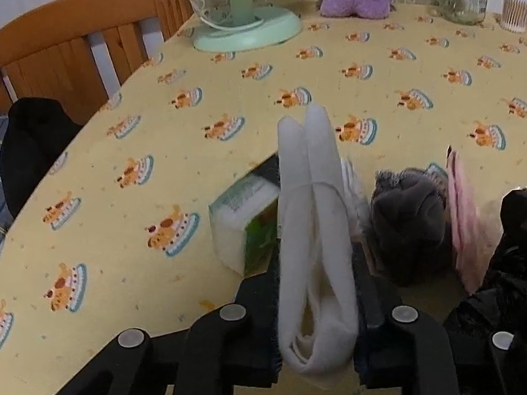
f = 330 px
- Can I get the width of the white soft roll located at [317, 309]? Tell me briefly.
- Close to 0.018 m.
